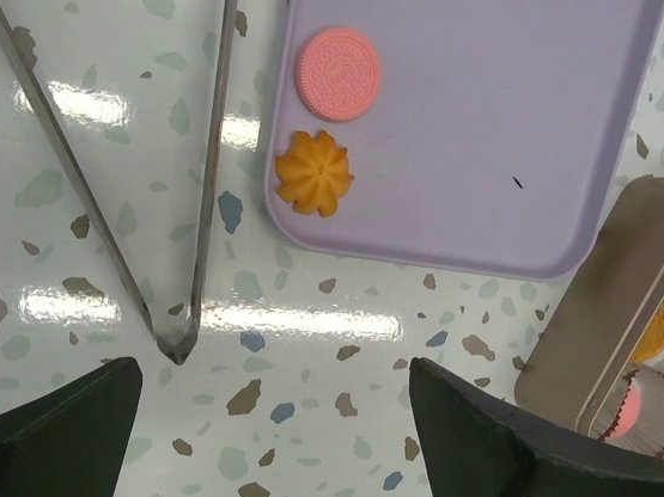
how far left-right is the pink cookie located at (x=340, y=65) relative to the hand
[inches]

Right by 1.2 inches

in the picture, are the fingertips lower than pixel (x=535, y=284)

Yes

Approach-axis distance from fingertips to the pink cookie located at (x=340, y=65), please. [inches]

6.2 inches

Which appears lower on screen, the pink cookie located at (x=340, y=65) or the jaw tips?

The jaw tips

